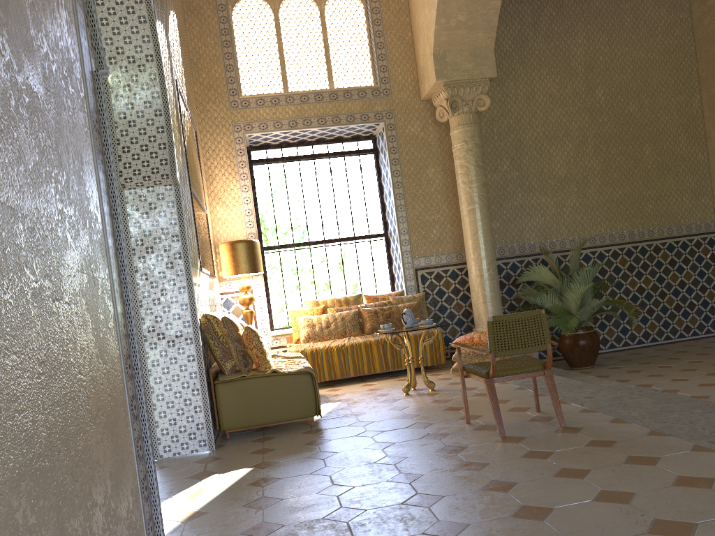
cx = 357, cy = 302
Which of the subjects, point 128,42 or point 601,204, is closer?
point 128,42

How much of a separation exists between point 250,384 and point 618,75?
10.8 metres

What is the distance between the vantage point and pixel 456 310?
12772mm

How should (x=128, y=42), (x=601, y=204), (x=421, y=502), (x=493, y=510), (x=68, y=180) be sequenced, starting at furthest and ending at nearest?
1. (x=601, y=204)
2. (x=128, y=42)
3. (x=421, y=502)
4. (x=493, y=510)
5. (x=68, y=180)

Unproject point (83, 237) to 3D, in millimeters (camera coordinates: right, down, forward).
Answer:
(-1319, -312, 2976)

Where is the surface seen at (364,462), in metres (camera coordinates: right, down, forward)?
(0.07, 1.52, 5.88)

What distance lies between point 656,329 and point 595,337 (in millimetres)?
2784

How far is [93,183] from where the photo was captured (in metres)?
3.31

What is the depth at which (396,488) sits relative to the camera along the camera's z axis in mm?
5000

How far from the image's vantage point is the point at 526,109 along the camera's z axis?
1300 centimetres

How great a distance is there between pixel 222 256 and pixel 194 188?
7.04ft

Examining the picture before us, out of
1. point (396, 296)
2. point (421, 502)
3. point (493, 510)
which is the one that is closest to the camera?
point (493, 510)

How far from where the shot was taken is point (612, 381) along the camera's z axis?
9.20 m

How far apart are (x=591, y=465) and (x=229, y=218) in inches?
349

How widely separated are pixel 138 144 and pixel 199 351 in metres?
2.45

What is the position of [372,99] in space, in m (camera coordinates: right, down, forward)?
(0.30, -4.11, 12.51)

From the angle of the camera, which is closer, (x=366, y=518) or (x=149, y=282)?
(x=366, y=518)

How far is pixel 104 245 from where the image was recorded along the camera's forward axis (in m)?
3.36

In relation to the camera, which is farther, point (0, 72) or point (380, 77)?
point (380, 77)

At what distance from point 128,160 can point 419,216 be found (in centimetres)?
690

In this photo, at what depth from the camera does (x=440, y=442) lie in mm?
6248

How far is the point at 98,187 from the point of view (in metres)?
3.39

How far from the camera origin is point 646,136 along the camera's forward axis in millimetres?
13411
